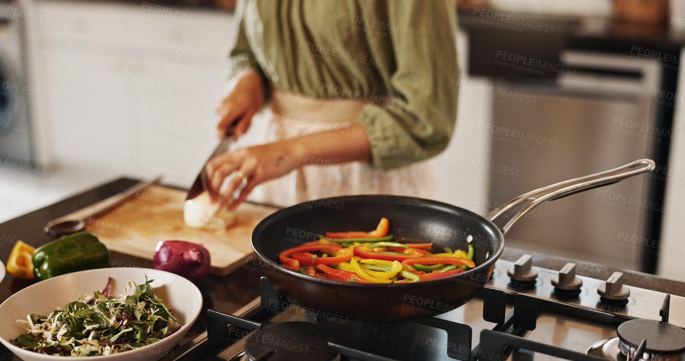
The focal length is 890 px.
<question>Let me know the length of the green bell pepper seen at (70, 255). Answer in cm.</question>
<answer>9.3</answer>
<question>Measure longest side of the salad greens. Answer in cm.</question>
<answer>17.4</answer>
<question>How far are the salad greens seen at (101, 324) and the green bell pepper seen at (70, 255) from each other (cm)?</question>
<answer>17.8</answer>
<question>Identify whichever of the green bell pepper seen at (70, 255) and the salad greens lies farther from the camera.</question>
<answer>green bell pepper</answer>
